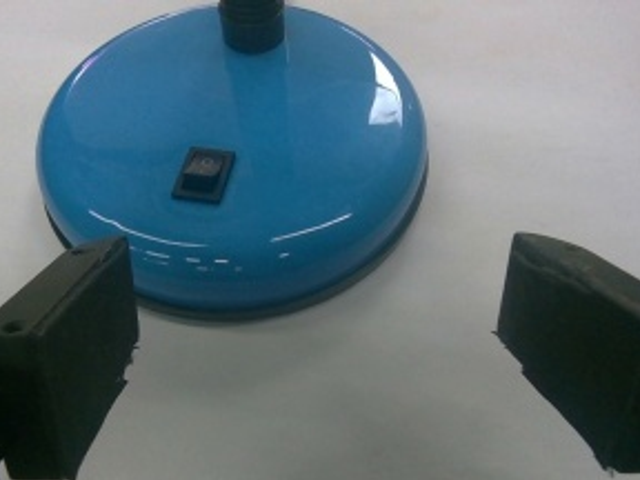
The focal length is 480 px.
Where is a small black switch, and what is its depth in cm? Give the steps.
Position in the image: (207, 165)
Opposite edges: (182, 168), (224, 180)
Span in pixels = √((224 - 182)² + (180 - 168)²) = 44 px
True span ≈ 1.4 cm
Distance from the camera = focal length × true span / span in pixels = 480 × 1.4 / 44 = 15.3 cm
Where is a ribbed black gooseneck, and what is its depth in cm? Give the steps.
Position in the image: (263, 34)
Opposite edges: (223, 26), (283, 26)
Span in pixels = 283 - 223 = 60 px
True span ≈ 2.3 cm
Distance from the camera = focal length × true span / span in pixels = 480 × 2.3 / 60 = 18.4 cm
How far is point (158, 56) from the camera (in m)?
0.186
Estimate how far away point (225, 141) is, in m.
0.162
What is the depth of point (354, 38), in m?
0.191
